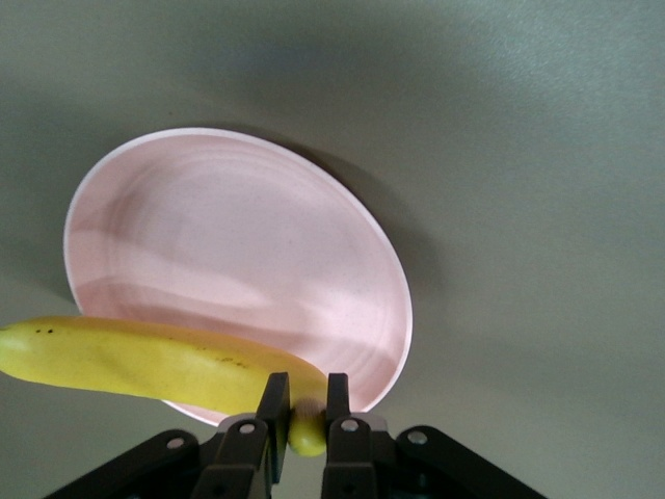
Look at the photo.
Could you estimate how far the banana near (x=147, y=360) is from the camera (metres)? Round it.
0.20
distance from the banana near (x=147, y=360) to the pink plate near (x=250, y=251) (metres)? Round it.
0.07
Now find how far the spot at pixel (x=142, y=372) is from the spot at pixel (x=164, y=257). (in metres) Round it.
0.06
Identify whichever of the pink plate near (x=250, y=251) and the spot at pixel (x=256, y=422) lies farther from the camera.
pink plate near (x=250, y=251)
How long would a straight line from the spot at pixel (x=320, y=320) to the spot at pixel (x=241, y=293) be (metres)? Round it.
0.05
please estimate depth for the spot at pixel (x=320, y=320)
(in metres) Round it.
0.23
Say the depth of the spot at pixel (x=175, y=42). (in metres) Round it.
0.18
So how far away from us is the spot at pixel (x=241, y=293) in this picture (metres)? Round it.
0.23
